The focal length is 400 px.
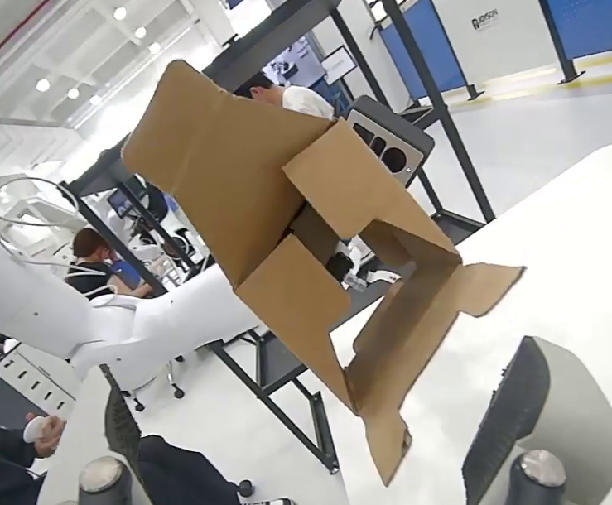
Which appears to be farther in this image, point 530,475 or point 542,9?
point 542,9

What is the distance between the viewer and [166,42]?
17.848ft

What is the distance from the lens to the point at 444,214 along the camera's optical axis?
1.260 meters

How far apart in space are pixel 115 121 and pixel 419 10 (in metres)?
3.911

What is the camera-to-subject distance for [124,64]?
5.444 m

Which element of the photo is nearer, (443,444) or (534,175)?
(443,444)

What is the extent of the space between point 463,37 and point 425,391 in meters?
3.726

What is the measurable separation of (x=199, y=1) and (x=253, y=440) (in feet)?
16.707

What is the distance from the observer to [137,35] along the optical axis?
5.293 meters

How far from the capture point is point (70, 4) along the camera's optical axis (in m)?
4.878

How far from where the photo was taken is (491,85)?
3683mm

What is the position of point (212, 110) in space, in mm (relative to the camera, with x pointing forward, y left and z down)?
(150, 34, -48)

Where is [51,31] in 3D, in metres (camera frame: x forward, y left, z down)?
(4.923, 2.922, -2.500)

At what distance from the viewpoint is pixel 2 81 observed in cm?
491.2

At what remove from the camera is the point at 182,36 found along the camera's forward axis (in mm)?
5437

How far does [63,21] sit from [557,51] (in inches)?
201.00
